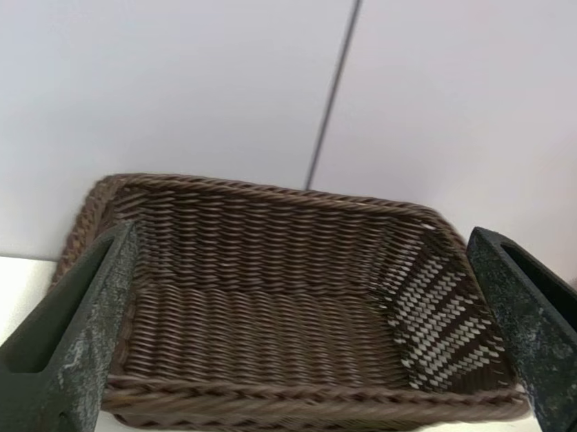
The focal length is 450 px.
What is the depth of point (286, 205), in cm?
37.0
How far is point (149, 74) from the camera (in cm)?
31.3
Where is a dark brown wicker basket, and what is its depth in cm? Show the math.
Pixel: (309, 328)
Edge pixels: (286, 431), (298, 191)
Apparent size = sqrt((298 - 286)**2 + (431 - 191)**2) = 240 px
Real size ~ 18.6 cm
Depth = focal length * real size / apparent size = 450 * 18.6 / 240 = 34.9 cm
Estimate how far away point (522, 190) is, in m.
0.391
